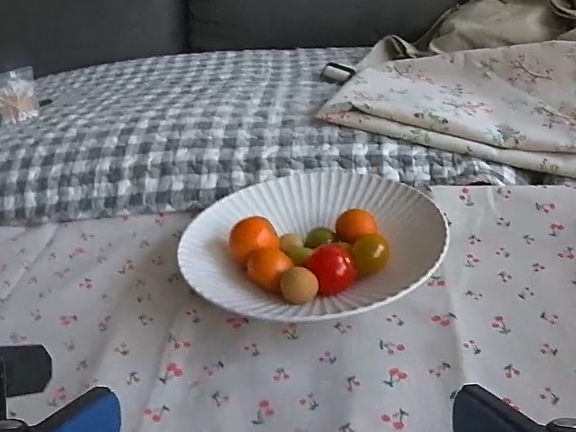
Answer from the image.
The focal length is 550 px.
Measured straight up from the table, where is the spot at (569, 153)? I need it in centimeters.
around 3.9 centimeters
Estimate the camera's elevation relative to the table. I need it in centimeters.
around 26.9 centimeters
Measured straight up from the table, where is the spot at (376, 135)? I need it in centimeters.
around 4.6 centimeters
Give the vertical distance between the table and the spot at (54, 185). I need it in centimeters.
around 3.9 centimeters
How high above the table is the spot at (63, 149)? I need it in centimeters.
around 6.5 centimeters
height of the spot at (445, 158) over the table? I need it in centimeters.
around 3.2 centimeters
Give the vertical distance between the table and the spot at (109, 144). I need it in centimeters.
around 6.2 centimeters
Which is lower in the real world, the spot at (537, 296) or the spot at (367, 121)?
the spot at (537, 296)
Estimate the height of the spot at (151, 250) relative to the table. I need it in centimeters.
around 0.0 centimeters
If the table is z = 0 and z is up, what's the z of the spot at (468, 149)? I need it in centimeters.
around 4.0 centimeters
